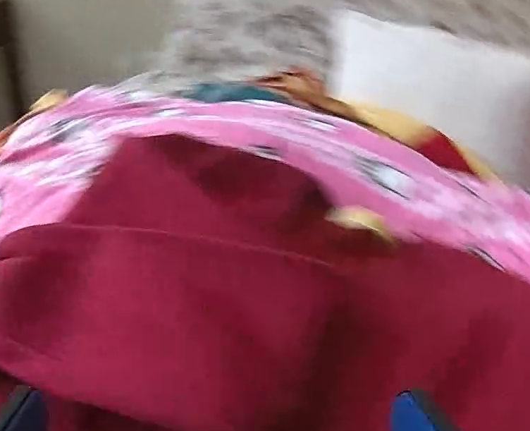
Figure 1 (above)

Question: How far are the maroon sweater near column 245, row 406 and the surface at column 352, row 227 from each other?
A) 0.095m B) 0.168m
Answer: B

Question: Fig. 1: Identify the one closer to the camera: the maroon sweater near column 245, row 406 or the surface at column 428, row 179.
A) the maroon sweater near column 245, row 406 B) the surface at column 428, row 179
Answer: A

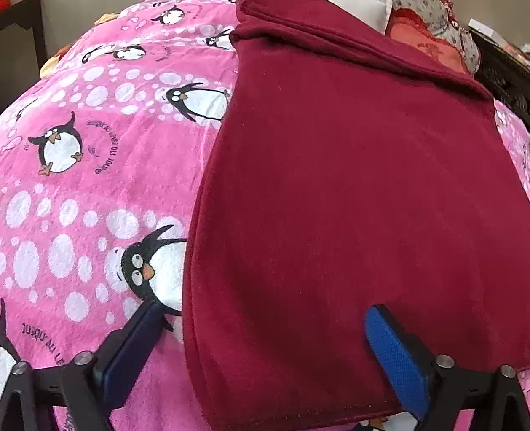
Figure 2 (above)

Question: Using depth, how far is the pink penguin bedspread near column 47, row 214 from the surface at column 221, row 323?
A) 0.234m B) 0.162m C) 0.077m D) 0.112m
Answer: D

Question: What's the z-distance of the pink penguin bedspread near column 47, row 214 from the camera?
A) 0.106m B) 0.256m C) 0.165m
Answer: A

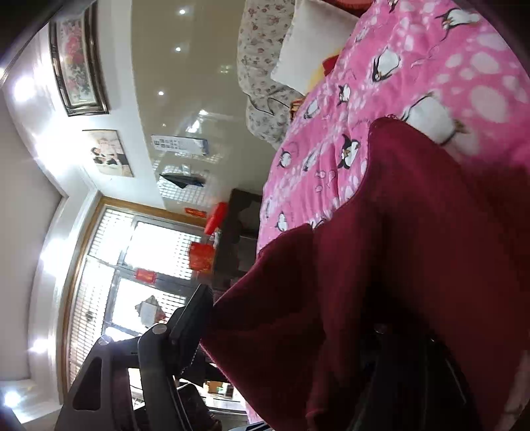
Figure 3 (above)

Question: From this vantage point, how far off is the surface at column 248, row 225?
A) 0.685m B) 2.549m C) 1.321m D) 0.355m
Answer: B

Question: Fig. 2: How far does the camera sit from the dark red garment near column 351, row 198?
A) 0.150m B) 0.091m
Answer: A

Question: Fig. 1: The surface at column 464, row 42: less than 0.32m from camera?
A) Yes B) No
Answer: B

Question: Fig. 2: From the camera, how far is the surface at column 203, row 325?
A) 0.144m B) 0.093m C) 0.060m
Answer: B

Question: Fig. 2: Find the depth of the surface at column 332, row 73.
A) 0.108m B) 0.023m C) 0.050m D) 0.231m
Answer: D

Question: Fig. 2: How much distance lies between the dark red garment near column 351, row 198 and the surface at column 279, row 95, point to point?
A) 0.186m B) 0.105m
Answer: B

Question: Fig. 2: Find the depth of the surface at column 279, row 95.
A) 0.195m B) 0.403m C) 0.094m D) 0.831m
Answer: A

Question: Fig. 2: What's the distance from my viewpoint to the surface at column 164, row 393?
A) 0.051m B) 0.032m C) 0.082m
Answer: C

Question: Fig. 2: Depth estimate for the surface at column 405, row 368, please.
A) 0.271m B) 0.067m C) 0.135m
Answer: B

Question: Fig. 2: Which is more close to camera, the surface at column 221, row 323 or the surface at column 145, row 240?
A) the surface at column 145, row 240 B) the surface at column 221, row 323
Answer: B

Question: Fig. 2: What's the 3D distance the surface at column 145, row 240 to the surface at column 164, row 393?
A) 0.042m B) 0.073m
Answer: B

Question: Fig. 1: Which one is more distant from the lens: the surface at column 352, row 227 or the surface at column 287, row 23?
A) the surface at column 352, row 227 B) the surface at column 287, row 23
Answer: B

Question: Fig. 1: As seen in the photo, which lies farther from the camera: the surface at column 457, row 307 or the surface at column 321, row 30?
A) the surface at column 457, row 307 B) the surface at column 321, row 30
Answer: B

